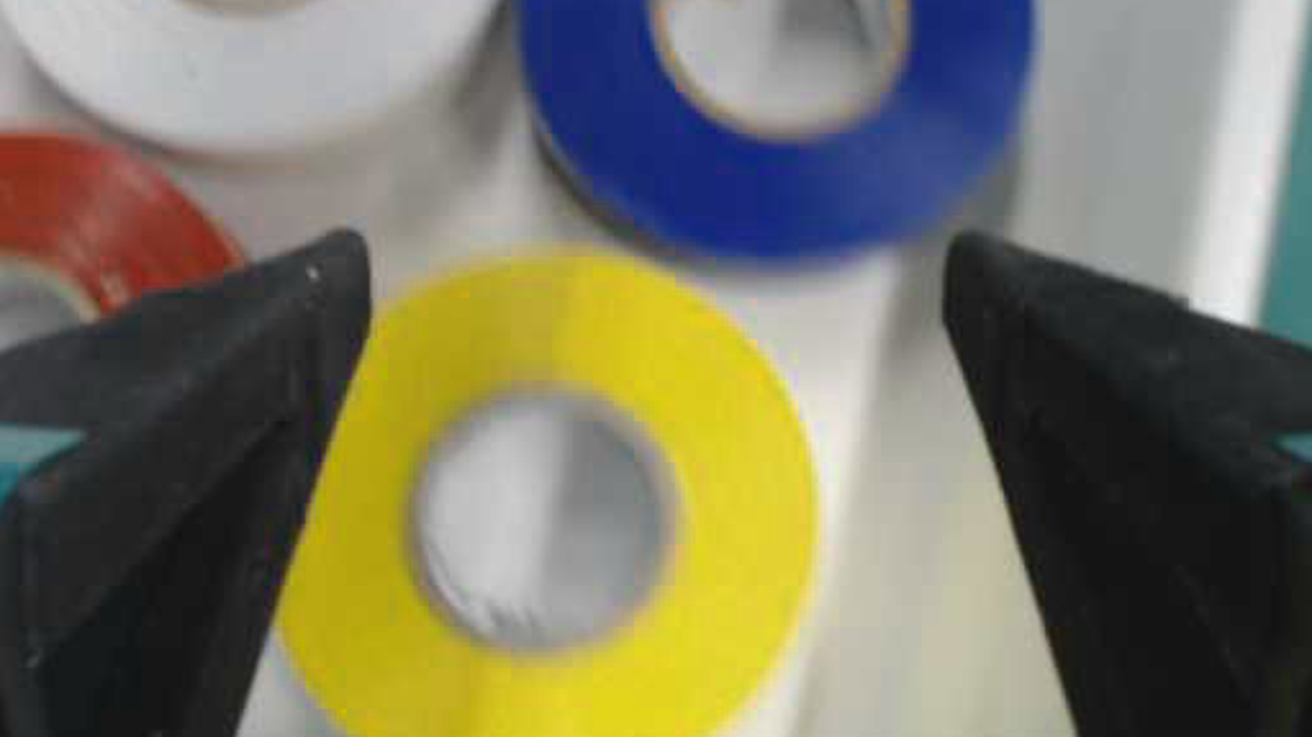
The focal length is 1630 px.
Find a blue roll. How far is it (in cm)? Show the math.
Location: (717, 188)
Edges: (522, 20), (1030, 20)
Size in the image = 1030 - 522 = 508 px
Actual size ≈ 7.2 cm
Distance from the camera = focal length · actual size / size in the image = 1630 · 7.2 / 508 = 23.1 cm
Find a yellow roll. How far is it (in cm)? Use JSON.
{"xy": [596, 324], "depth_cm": 22.2}
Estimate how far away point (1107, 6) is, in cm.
24.7
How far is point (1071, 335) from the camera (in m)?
0.126
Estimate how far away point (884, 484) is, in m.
0.239
